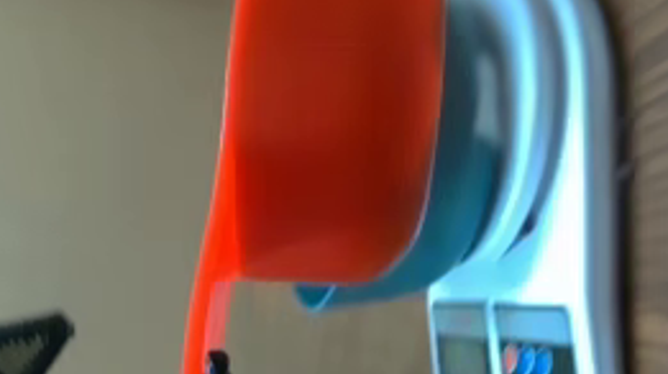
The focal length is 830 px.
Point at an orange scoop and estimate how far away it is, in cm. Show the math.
Pixel: (341, 19)
Opposite edges: (220, 154), (425, 185)
Span in pixels = √((425 - 220)² + (185 - 154)²) = 207 px
Physical span ≈ 3.0 cm
Depth = focal length · physical span / span in pixels = 830 · 3.0 / 207 = 12.0 cm
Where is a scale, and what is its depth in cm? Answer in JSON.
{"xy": [523, 300], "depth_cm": 35.2}
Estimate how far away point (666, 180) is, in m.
0.30
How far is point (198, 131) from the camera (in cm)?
116.4
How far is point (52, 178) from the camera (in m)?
1.14
